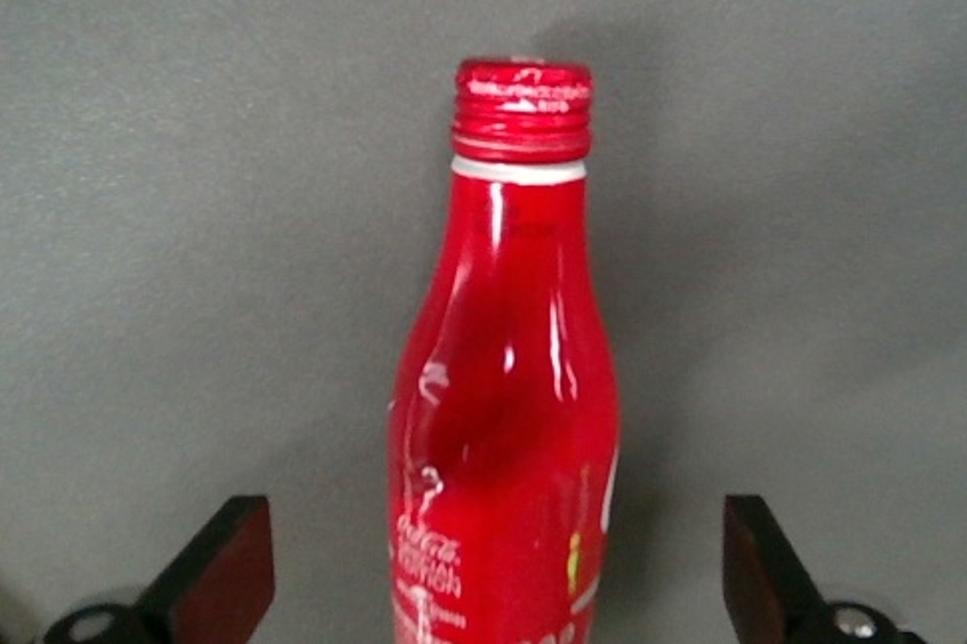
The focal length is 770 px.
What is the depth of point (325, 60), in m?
0.174
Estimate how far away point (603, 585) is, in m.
0.212
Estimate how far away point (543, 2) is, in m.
0.170
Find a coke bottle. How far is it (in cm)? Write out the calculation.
Position in the image: (499, 445)
Edges: (395, 391), (617, 393)
Apparent size = √((617 − 395)² + (393 − 391)²) = 222 px
Real size ≈ 4.5 cm
Depth = focal length × real size / apparent size = 770 × 4.5 / 222 = 15.6 cm
